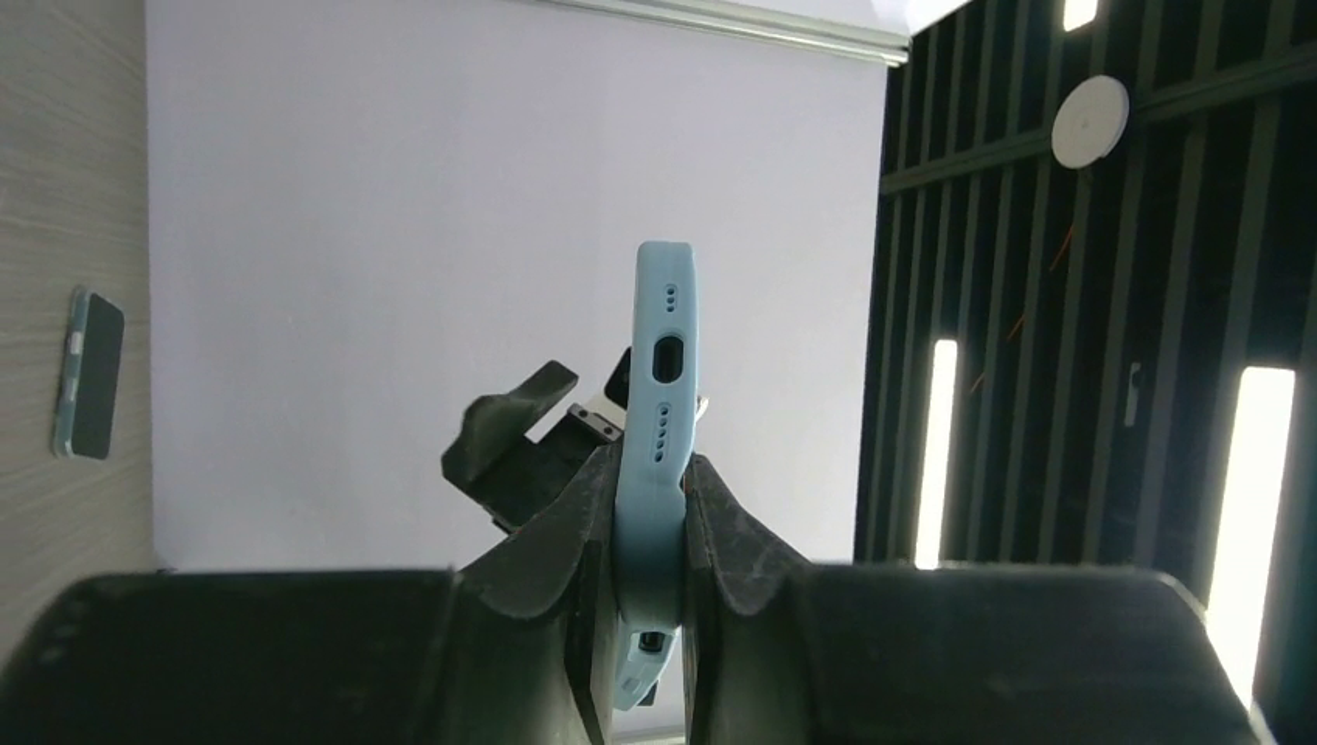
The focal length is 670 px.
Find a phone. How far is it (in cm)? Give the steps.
Position in the image: (93, 342)
Endpoints: (80, 455), (99, 293)
Size in pixels = sqrt((99 - 80)**2 + (455 - 293)**2) = 163 px
Actual size ~ 14.7 cm
Depth = focal length * actual size / size in pixels = 670 * 14.7 / 163 = 60.4 cm
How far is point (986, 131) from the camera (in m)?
2.341
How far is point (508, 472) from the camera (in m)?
0.385
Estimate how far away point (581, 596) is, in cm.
7.6
